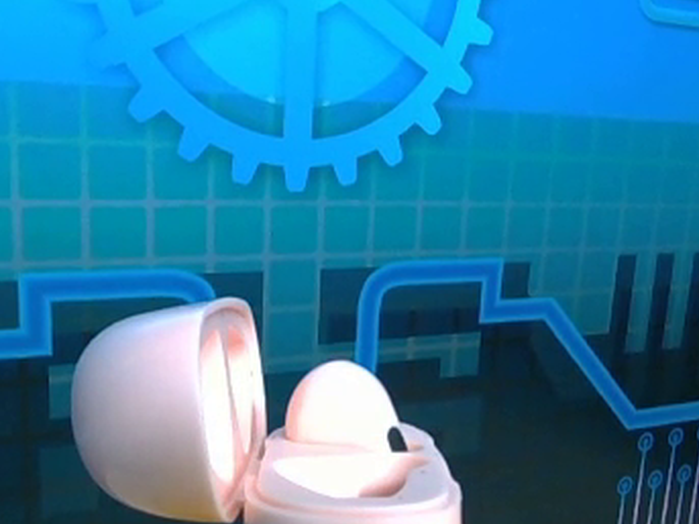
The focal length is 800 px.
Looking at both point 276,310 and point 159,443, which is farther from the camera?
point 276,310

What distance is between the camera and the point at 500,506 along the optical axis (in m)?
0.640

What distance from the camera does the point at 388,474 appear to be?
0.257 feet

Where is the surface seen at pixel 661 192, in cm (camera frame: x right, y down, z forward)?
(25.6, -5.7, 65.5)

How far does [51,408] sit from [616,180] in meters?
0.448

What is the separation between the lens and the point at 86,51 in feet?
1.472

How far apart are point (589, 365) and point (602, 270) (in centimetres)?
8.1

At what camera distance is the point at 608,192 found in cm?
63.1

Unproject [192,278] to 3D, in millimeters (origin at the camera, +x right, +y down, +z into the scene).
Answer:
(-98, 11, 497)

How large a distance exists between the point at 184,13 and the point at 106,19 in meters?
0.045

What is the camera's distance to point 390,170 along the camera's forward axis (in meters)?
0.545

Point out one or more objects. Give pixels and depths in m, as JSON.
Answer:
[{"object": "pink bud", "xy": [343, 412], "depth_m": 0.085}]

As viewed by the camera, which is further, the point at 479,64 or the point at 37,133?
the point at 479,64

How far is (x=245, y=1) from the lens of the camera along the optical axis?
48.3 cm

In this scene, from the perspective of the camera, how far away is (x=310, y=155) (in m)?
0.518

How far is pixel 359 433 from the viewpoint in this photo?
0.279 ft

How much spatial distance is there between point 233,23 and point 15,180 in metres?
0.157
